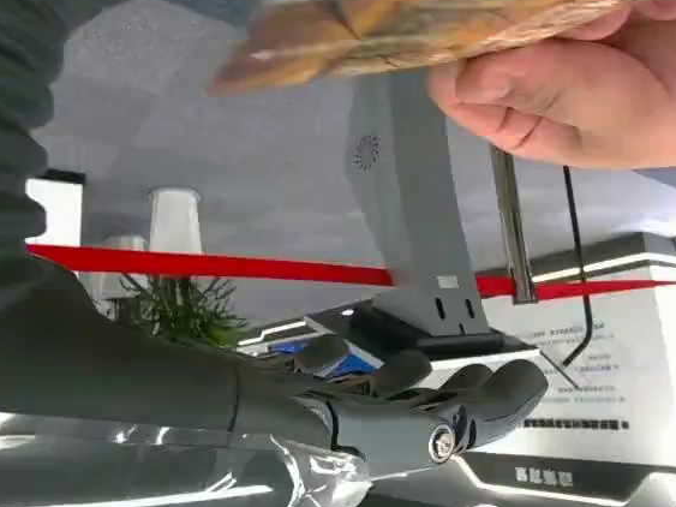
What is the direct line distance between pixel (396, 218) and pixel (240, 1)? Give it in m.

0.83 meters

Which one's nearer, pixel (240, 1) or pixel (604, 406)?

Pixel (240, 1)

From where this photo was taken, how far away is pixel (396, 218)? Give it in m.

1.16 meters

